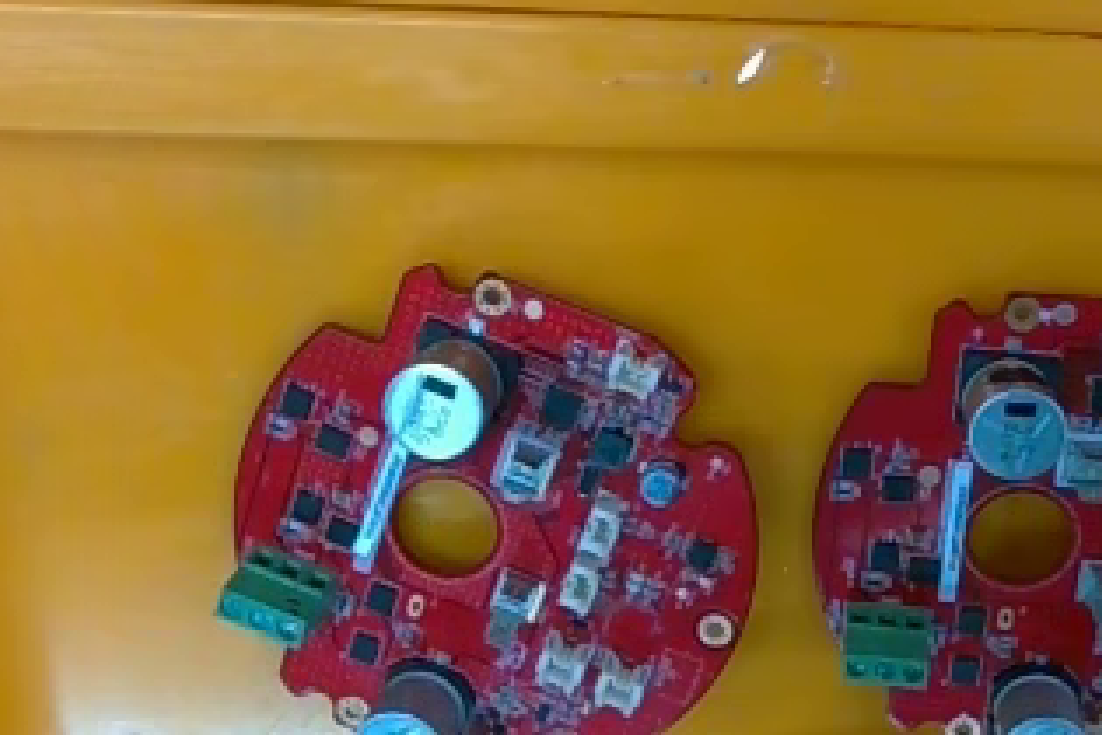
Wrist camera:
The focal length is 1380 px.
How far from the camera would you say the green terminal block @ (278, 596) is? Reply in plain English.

From where the picture was taken, the green terminal block @ (278, 596) is about 24 cm away.

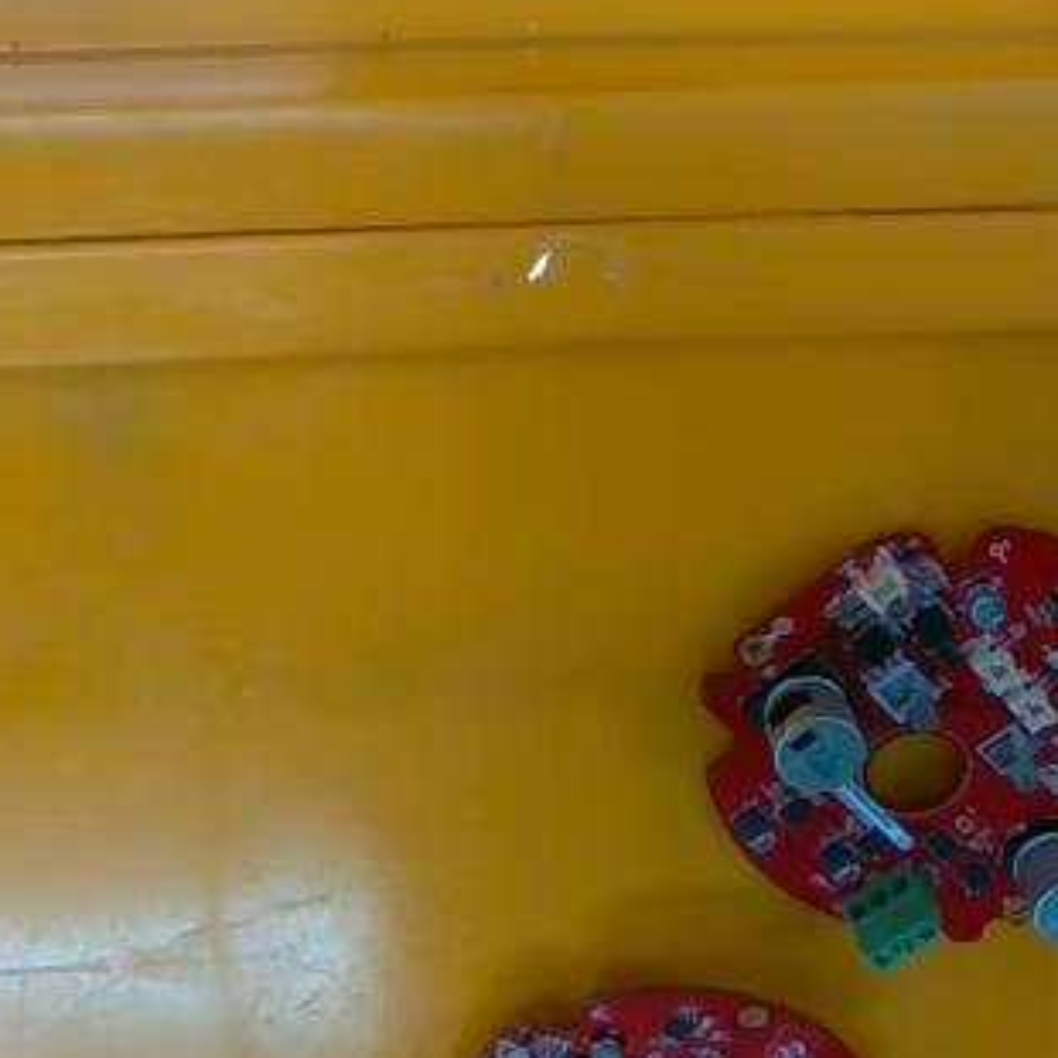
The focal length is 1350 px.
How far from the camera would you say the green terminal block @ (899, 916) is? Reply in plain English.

From where the picture was taken, the green terminal block @ (899, 916) is about 26 cm away.

